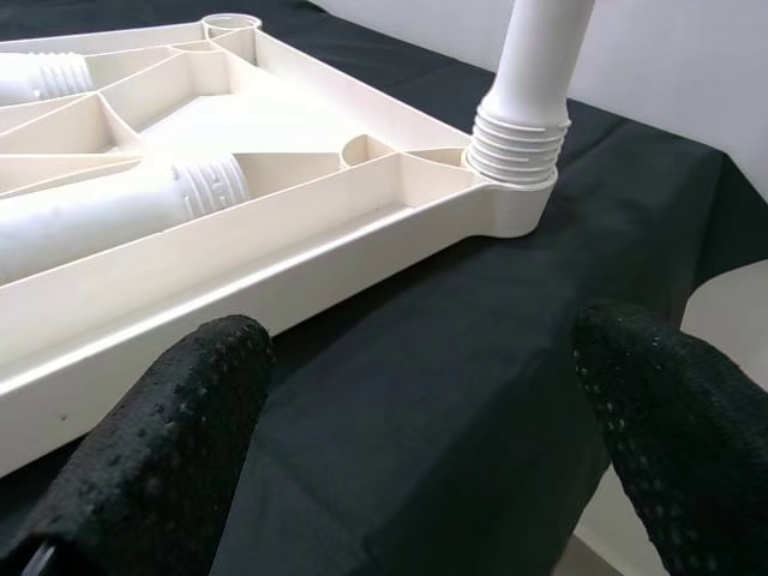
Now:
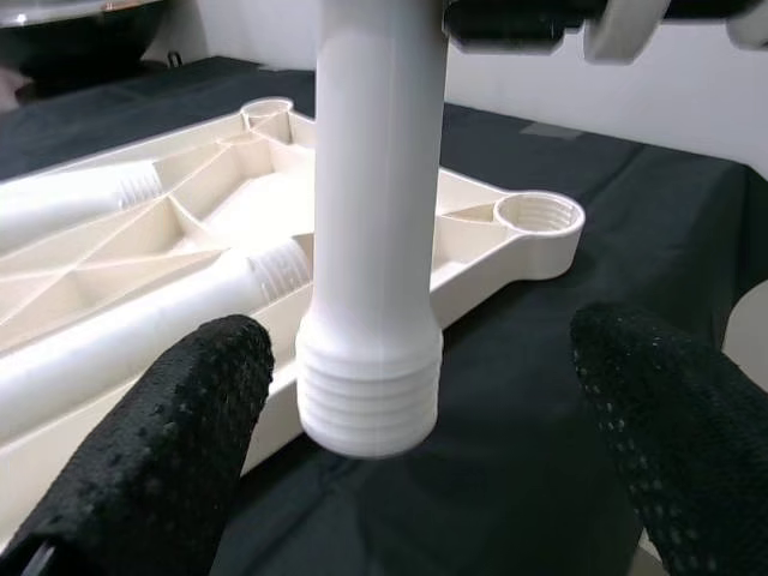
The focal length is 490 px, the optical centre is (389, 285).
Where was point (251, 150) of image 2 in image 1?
[206, 62]
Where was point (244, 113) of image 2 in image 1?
[204, 23]
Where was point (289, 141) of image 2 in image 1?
[253, 62]
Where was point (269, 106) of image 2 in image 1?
[234, 21]
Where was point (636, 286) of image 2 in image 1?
[600, 257]
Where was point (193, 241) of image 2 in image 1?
[121, 149]
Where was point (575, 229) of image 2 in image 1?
[545, 188]
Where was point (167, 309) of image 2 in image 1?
[64, 209]
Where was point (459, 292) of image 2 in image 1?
[411, 236]
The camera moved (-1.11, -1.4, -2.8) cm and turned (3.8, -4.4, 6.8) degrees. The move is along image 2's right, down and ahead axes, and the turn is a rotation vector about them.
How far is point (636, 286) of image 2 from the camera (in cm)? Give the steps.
In image 1: (600, 257)
Lens distortion: small
Corrected for the turn = (600, 257) rotated by (-3.8, 4.4, -6.8) degrees = (642, 261)
Shift in y = 261 − 286 = -25 px
Pixels from centre = 261 − 285 = -24 px
Depth = (focal length × move down − pixels from centre × move ahead) ÷ shift = (490 × (-1.4) − (-24) × (-2.8)) ÷ (-25) = (-686 − 67.2) ÷ (-25) = -753.2 ÷ (-25) = 30.1 cm
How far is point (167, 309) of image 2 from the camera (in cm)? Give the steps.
In image 1: (64, 209)
Lens distortion: small
Corrected for the turn = (64, 209) rotated by (-3.8, 4.4, -6.8) degrees = (113, 279)
Shift in x = 113 − 167 = -54 px
Pixels from centre = 113 − 389 = -276 px
Depth = (focal length × move right − pixels from centre × move ahead) ÷ shift = (490 × (-1.11) − (-276) × (-2.8)) ÷ (-54) = (-543.9 − 772.8) ÷ (-54) = -1316.7 ÷ (-54) = 24.4 cm
